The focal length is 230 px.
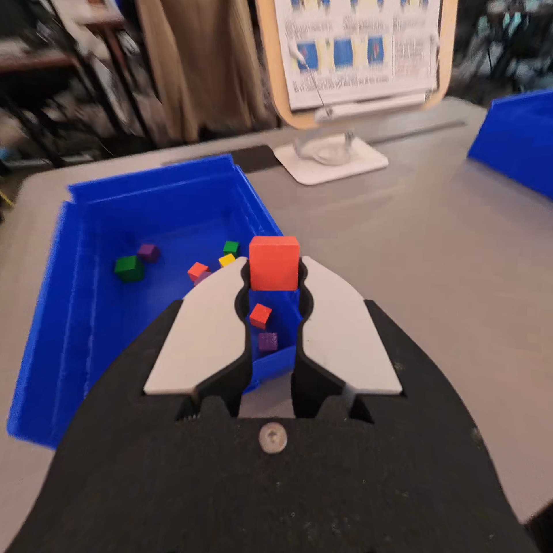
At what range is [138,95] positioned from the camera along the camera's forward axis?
294.7 cm

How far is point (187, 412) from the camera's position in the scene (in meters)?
0.062

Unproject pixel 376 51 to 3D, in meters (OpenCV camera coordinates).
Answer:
(0.153, -0.343, 0.354)

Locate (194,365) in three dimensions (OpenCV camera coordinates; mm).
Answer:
(-24, 26, 68)

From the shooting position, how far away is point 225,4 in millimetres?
1188

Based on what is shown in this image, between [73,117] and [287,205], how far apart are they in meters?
2.990

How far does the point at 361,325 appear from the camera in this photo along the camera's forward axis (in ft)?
0.268

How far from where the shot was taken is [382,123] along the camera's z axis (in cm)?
64.8

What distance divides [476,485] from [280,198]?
0.444 meters

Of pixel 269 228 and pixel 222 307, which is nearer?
pixel 222 307

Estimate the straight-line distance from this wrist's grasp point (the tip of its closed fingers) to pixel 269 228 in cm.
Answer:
12.1

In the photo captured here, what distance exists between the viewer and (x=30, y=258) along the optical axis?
0.354 metres

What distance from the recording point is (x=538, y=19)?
7.538 ft

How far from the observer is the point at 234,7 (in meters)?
1.189

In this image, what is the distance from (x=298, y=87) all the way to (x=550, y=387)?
47.4cm

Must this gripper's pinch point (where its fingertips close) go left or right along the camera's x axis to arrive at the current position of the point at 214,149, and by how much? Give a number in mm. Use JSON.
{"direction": "left", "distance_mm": 149}

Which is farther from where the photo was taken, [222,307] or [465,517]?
[222,307]

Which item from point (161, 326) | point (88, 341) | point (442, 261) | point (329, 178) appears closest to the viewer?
point (161, 326)

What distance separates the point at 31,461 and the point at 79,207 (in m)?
0.268

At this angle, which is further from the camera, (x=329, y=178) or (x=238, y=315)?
(x=329, y=178)

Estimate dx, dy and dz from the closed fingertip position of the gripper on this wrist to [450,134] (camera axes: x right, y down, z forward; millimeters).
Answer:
(456, -364, 465)

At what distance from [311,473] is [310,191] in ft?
1.520

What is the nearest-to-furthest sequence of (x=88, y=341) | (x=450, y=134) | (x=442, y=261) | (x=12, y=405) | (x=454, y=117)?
(x=12, y=405) → (x=88, y=341) → (x=442, y=261) → (x=450, y=134) → (x=454, y=117)

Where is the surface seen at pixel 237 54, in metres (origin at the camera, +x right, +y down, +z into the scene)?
(-0.224, -1.267, 1.321)

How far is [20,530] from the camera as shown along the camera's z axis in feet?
0.134

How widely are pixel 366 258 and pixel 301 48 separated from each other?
12.10 inches

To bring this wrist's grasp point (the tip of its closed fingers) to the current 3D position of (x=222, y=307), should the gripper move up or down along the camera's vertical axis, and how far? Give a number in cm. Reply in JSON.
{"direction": "down", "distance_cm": 2.1}
